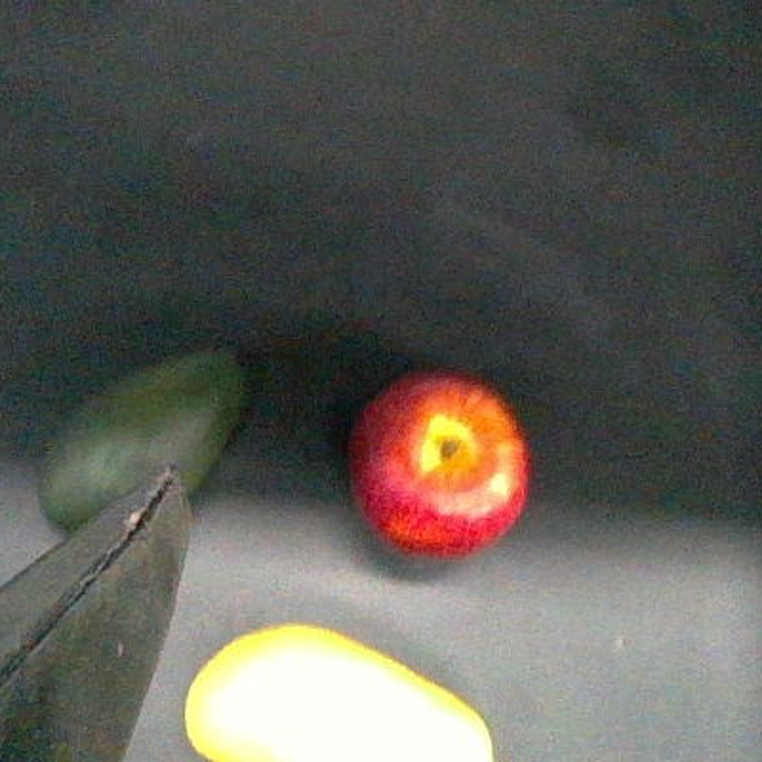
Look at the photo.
[request] Reading the photo as a north-up map, which of the red apple located at (437, 442) or the bright yellow mango located at (294, 694) would you reach first when walking in from its northern edge?
[reply] the red apple
[request] If a robot used the red apple located at (437, 442)'s position as its estimate of where the bright yellow mango located at (294, 694) is, which way would that estimate be off in the image, left or right?
[reply] right
[request] If the photo were rotated 90 degrees clockwise, which would be further right: the red apple located at (437, 442) or the bright yellow mango located at (294, 694)?
[reply] the red apple
[request] Reading this photo left to right like a line of text, which comes first, the red apple located at (437, 442) or the bright yellow mango located at (294, 694)?
[reply] the bright yellow mango
